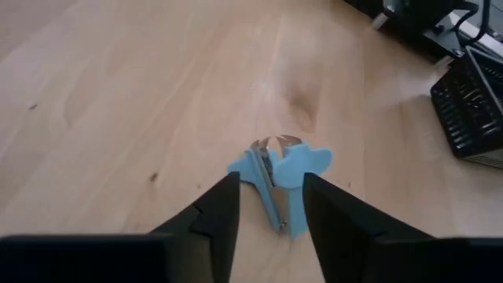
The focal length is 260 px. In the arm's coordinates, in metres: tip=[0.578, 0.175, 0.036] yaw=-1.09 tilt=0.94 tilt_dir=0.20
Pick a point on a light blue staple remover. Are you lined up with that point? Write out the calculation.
Light blue staple remover: at (280, 174)
Where the gripper would land if lowered vertically: (241, 210)
Offset right in the picture ≈ 0.016 m
Offset up in the picture ≈ 0.016 m
Picture right, in the arm's axes = (cos(yaw), sin(yaw)) = (cos(-1.09), sin(-1.09)) = (0.462, -0.887)
Picture up, in the arm's axes = (-sin(yaw), cos(yaw)) = (0.887, 0.462)
Move = offset right * picture right + offset up * picture up = 0.016 * (0.462, -0.887) + 0.016 * (0.887, 0.462) = (0.022, -0.007) m
Goal = tip + move = (0.578, 0.175) + (0.022, -0.007) = (0.600, 0.168) m
Distance to move = sqrt(0.022^2 + (-0.007)^2) = 0.023 m
Lined up (within 0.02 m)? 0.023 >= 0.02, so no
